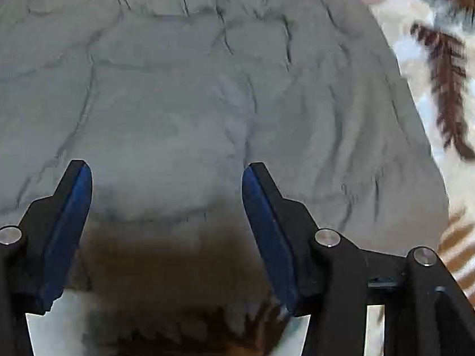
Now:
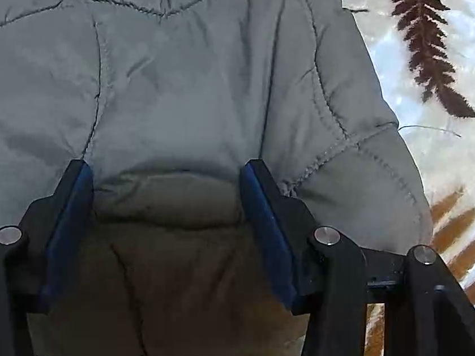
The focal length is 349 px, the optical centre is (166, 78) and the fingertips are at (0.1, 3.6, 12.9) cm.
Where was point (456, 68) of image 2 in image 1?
[469, 125]
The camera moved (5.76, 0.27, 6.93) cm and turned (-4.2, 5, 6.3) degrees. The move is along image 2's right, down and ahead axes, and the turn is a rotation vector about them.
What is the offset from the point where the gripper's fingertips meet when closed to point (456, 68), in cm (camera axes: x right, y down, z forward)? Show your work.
Match in image 1: (469, 125)
Lens distortion: too large to triangulate
Depth by eye: about 16.4 cm
Right of the camera: about 18.3 cm
Down from the camera: about -0.6 cm
Offset = (right, down, depth) - fingertips = (18.3, -0.6, 16.4) - (0.1, 3.6, 12.9) = (18.2, -4.2, 3.5) cm
Would the fingertips close on that exact spot? no
